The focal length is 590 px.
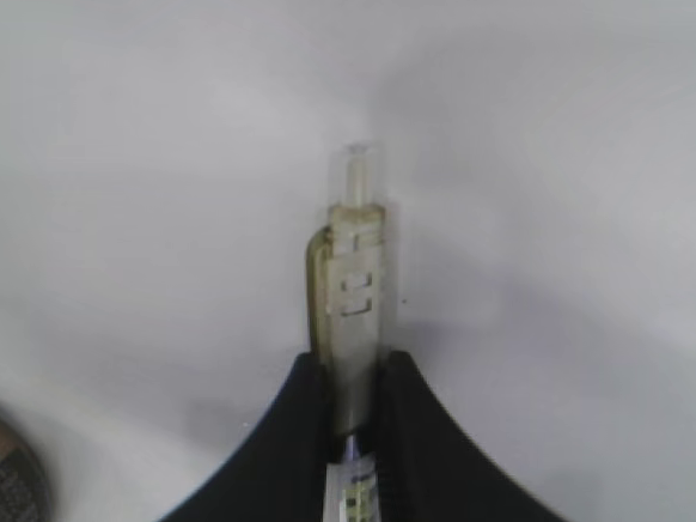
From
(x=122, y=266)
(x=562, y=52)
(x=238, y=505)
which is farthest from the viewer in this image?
(x=122, y=266)

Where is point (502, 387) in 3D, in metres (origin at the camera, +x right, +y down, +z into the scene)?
(0.032, 0.026, 0.121)

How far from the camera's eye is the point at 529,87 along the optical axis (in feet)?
0.337

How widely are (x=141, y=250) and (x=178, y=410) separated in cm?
3.7

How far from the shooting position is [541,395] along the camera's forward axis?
0.394 feet

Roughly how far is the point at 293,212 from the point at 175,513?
0.198ft

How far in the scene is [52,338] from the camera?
5.16 inches

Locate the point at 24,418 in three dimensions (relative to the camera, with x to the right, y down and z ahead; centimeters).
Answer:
(-7.2, 3.5, 13.3)

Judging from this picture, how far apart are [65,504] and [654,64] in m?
0.150

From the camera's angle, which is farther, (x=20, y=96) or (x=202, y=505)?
(x=20, y=96)

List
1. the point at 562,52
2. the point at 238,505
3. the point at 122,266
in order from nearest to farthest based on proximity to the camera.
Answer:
the point at 238,505, the point at 562,52, the point at 122,266

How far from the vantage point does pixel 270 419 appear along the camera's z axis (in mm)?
91

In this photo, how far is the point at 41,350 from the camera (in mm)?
132

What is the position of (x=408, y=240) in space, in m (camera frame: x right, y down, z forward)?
(0.012, -0.004, 0.114)

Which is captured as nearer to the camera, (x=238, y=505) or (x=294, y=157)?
(x=238, y=505)

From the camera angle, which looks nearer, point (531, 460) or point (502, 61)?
point (502, 61)

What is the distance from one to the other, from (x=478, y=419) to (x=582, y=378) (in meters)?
0.023

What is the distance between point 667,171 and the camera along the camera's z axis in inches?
4.10

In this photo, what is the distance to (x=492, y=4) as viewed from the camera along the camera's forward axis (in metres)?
0.100

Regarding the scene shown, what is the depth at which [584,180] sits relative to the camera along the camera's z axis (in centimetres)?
10.6

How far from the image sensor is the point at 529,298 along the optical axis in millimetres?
114

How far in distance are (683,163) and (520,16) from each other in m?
0.039
